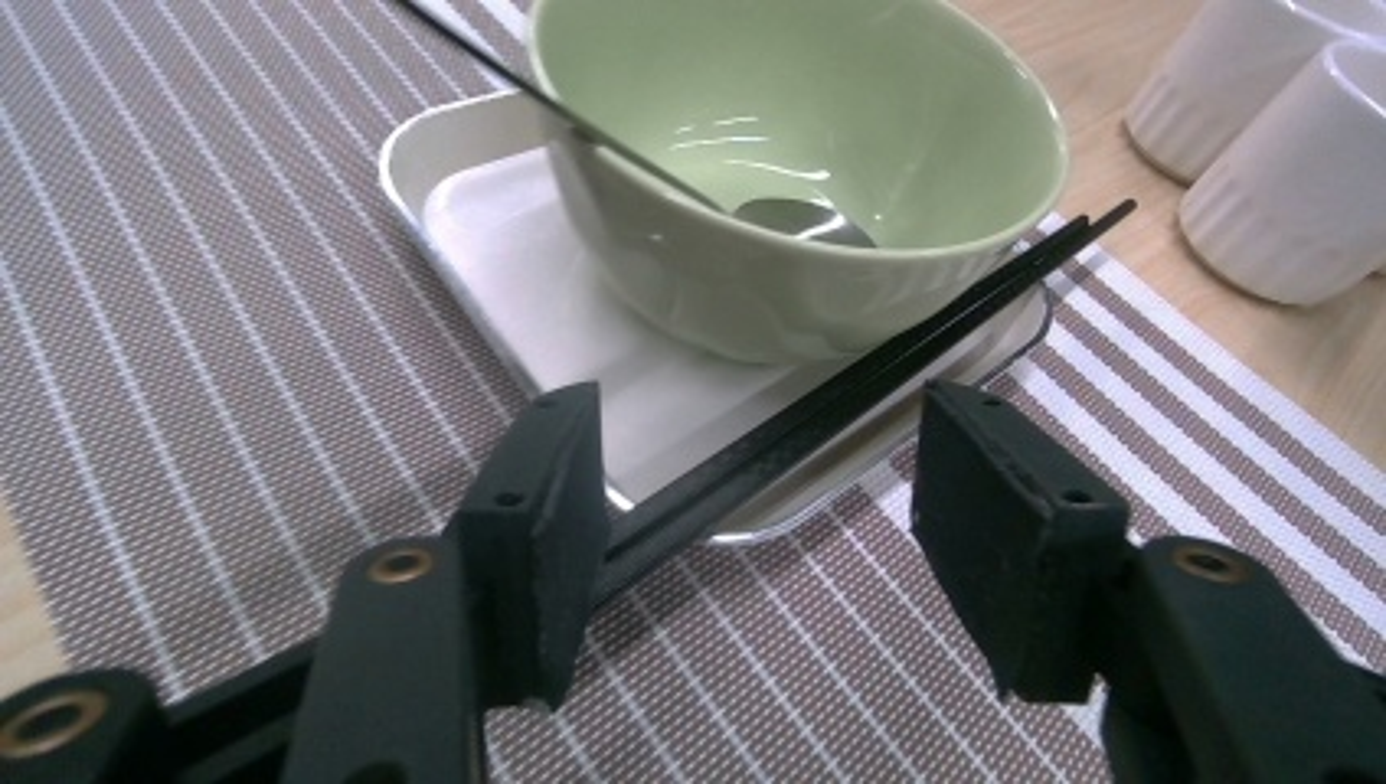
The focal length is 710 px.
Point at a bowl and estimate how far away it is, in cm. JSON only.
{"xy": [858, 106], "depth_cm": 20.8}
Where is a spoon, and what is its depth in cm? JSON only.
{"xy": [792, 217], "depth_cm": 19.9}
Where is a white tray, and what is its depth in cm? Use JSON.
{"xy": [465, 158], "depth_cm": 20.8}
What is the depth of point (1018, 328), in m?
0.217
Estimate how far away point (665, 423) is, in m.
0.176
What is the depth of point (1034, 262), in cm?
20.3
